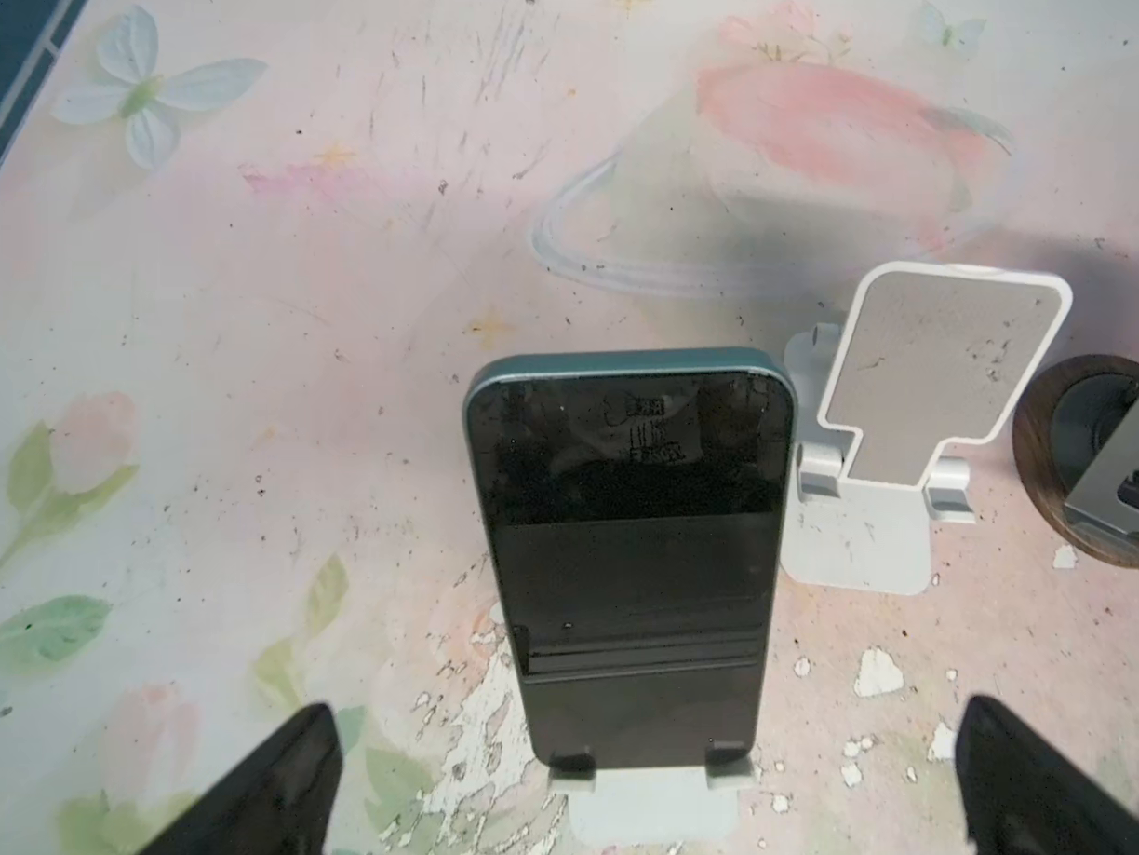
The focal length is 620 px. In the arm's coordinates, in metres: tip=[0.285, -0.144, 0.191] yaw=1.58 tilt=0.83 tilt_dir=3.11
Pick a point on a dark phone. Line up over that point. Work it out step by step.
Dark phone: at (628, 557)
Spot straight below the gripper: (634, 663)
Error right in the image: about -0.002 m
Error up in the image: about 0.024 m
Image right, in the arm's axes = (cos(yaw), sin(yaw)) = (cos(1.58), sin(1.58)) = (-0.009, 1.000)
Image up, in the arm's axes = (-sin(yaw), cos(yaw)) = (-1.000, -0.009)
Move = error right * image right + error up * image up = -0.002 * (-0.009, 1.000) + 0.024 * (-1.000, -0.009) = (-0.024, -0.002) m
New position = tip + move = (0.285, -0.144) + (-0.024, -0.002) = (0.261, -0.146) m
Length of the move = sqrt((-0.024)^2 + (-0.002)^2) = 0.024 m
Already lined up (within 0.02 m)? 0.024 >= 0.02, so no
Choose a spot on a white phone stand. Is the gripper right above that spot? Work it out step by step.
White phone stand: at (649, 805)
Spot straight below the gripper: (634, 663)
Error right in the image: about 0.009 m
Error up in the image: about -0.052 m
Image right, in the arm's axes = (cos(yaw), sin(yaw)) = (cos(1.58), sin(1.58)) = (-0.009, 1.000)
Image up, in the arm's axes = (-sin(yaw), cos(yaw)) = (-1.000, -0.009)
Move = error right * image right + error up * image up = 0.009 * (-0.009, 1.000) + (-0.052) * (-1.000, -0.009) = (0.052, 0.009) m
New position = tip + move = (0.285, -0.144) + (0.052, 0.009) = (0.337, -0.135) m
Length of the move = sqrt(0.052^2 + 0.009^2) = 0.053 m
Lined up (within 0.02 m)? 0.053 >= 0.02, so no
